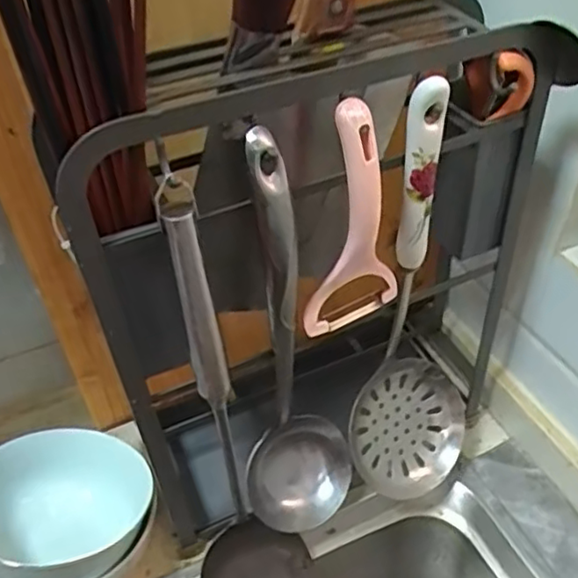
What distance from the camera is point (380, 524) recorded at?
0.562 metres

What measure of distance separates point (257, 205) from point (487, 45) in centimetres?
16.2

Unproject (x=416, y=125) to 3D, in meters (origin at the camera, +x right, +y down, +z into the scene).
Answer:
(0.071, -0.091, 0.354)

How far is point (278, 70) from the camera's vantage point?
0.331 meters

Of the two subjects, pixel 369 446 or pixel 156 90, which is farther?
pixel 369 446

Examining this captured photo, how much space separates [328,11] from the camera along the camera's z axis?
1.126 feet

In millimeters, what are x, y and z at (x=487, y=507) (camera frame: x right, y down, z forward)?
(172, 189, 548)

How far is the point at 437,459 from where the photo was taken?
0.537 meters

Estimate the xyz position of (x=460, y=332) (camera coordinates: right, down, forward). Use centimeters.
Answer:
(17.8, 4.5, 65.8)

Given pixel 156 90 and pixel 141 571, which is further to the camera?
pixel 141 571

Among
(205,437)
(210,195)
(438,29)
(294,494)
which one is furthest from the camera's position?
(205,437)

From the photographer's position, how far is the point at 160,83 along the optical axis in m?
0.314

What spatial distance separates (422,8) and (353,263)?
157 mm

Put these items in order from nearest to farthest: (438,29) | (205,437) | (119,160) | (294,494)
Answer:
(119,160)
(438,29)
(294,494)
(205,437)

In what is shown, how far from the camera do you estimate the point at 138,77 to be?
35.1 cm

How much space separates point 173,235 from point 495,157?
0.228 metres

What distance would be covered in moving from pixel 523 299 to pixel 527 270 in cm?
3.3

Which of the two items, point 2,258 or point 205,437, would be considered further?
point 205,437

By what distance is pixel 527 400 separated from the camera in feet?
1.897

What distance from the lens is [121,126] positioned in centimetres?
29.1

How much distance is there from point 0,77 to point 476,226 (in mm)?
317

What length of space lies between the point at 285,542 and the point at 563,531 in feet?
0.774

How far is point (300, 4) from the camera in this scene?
0.341 m
